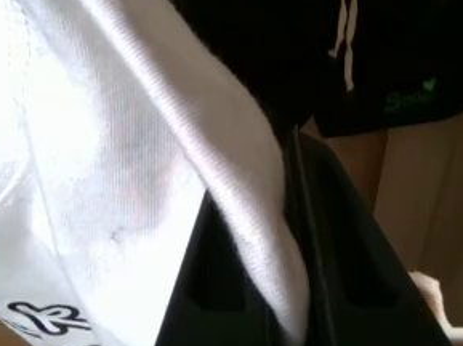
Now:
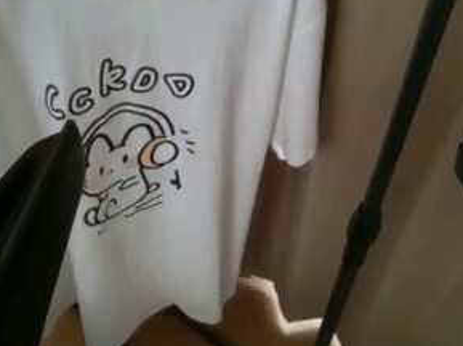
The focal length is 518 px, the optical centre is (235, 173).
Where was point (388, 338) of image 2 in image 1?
out of view
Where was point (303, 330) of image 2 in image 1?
out of view
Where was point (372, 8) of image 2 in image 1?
out of view
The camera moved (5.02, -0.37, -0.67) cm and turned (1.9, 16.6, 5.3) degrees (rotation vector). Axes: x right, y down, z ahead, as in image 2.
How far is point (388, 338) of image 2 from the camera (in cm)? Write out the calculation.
Match in image 1: out of view, so can't triangulate
Depth by eye ≈ 114.0 cm
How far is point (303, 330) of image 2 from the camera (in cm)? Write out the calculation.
Match in image 1: out of view, so can't triangulate
Depth by eye ≈ 131.8 cm
